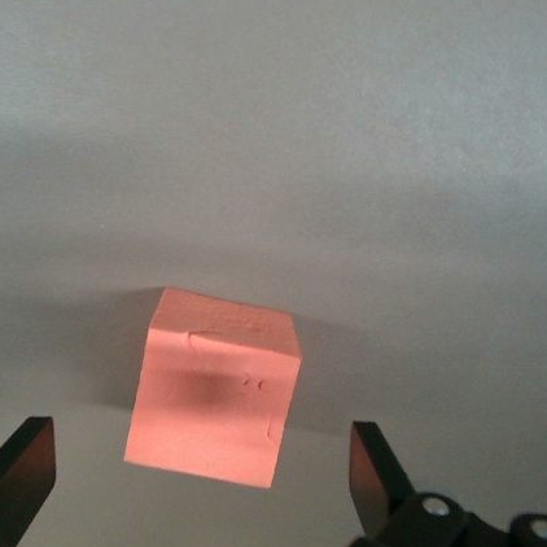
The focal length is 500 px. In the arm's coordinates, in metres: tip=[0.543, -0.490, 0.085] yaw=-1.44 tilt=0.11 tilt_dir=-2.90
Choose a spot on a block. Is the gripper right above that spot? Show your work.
Block: at (221, 367)
Going straight down, the gripper lands at: (207, 398)
Gap right in the picture: about 0.006 m
Gap up in the picture: about 0.013 m
Picture right, in the arm's axes = (cos(yaw), sin(yaw)) = (cos(-1.44), sin(-1.44)) = (0.130, -0.991)
Picture up, in the arm's axes = (-sin(yaw), cos(yaw)) = (0.991, 0.130)
Move = gap right * picture right + gap up * picture up = 0.006 * (0.130, -0.991) + 0.013 * (0.991, 0.130) = (0.014, -0.004) m
Goal = tip + move = (0.543, -0.490) + (0.014, -0.004) = (0.557, -0.494) m
Length of the move = sqrt(0.014^2 + (-0.004)^2) = 0.015 m
Lined up (within 0.02 m)? 0.015 < 0.02, so yes
